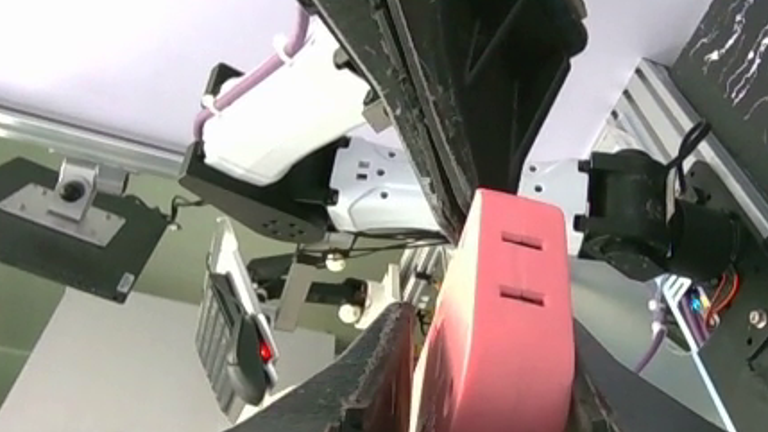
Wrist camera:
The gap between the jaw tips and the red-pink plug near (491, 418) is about 5.1 centimetres.
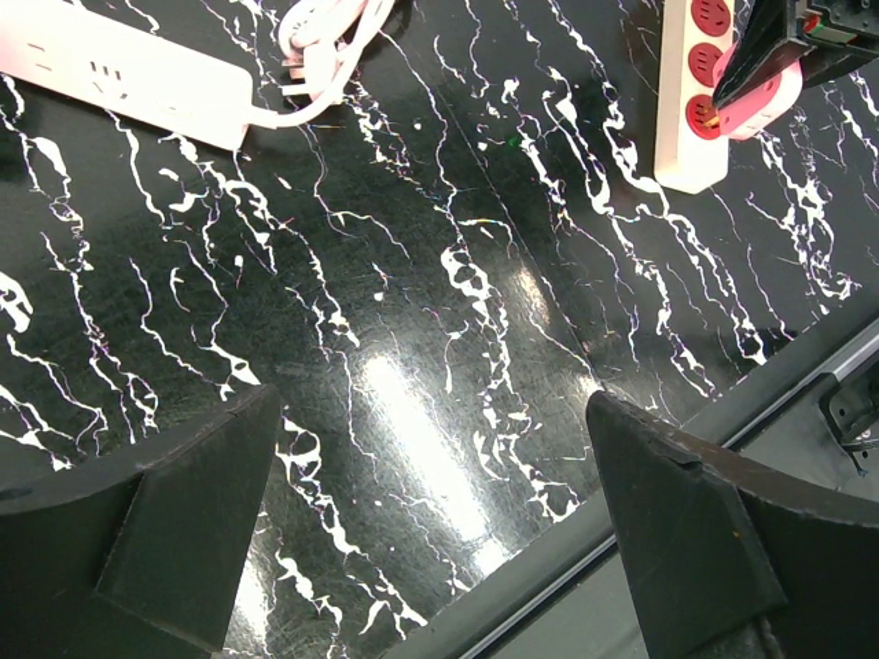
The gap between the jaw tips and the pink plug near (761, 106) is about 33.6 centimetres.
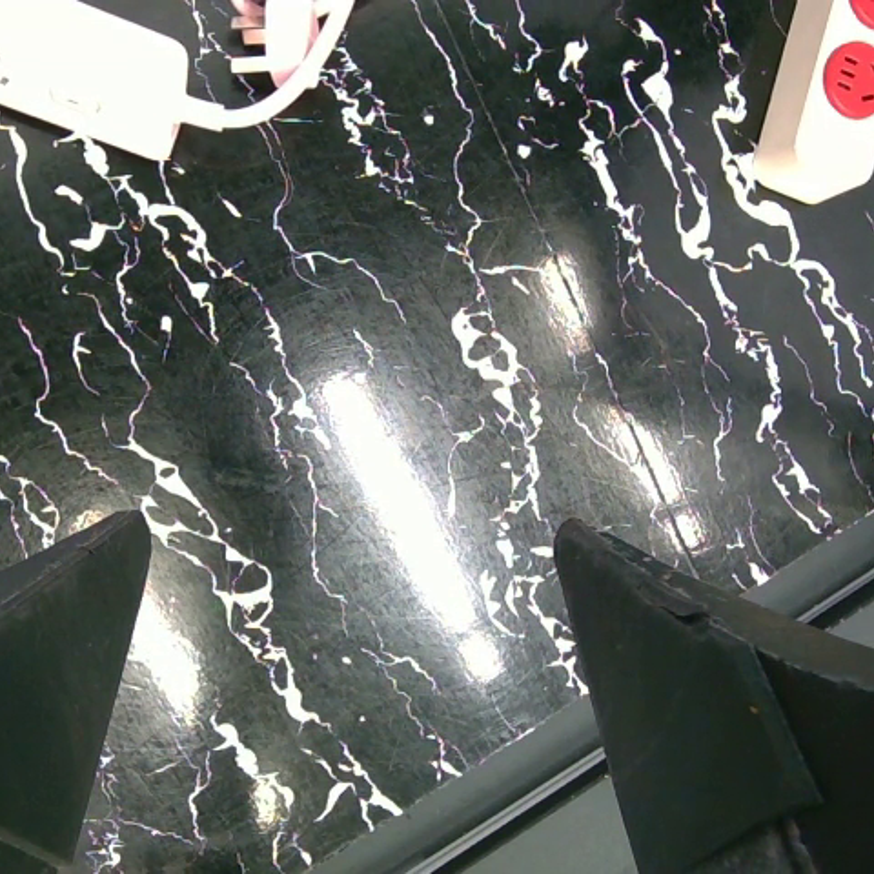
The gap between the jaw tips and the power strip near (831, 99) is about 34.7 centimetres.
